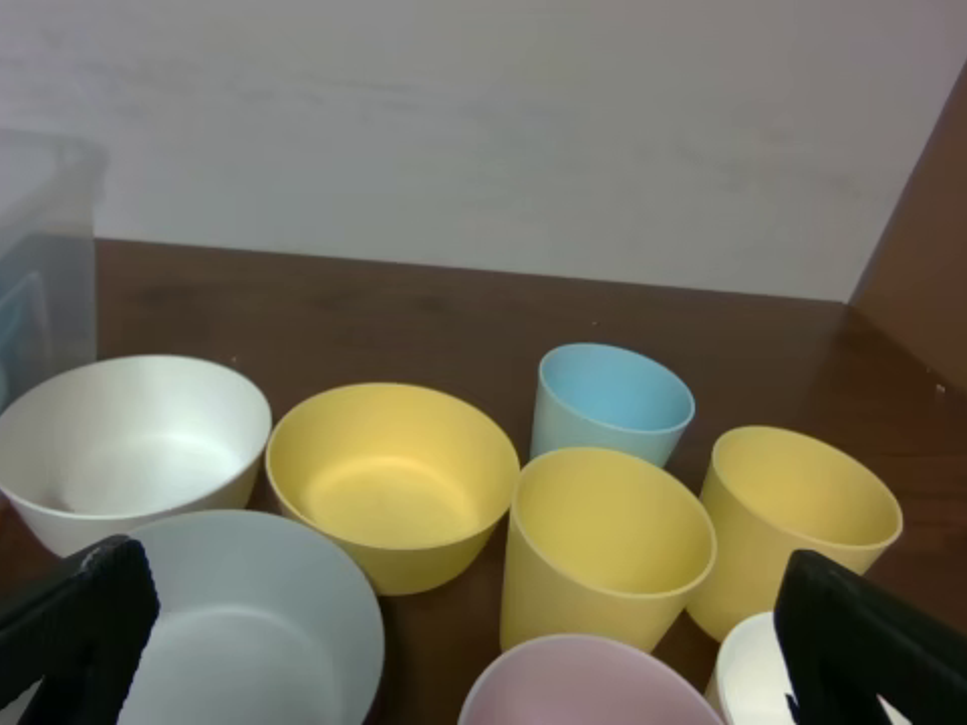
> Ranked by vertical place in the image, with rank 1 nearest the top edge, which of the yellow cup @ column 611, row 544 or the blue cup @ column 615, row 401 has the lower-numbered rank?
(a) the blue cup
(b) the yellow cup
(a)
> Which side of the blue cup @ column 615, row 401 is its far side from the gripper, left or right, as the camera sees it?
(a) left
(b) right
(b)
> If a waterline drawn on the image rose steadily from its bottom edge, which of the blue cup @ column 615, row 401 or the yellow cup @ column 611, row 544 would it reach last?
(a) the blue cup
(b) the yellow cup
(a)
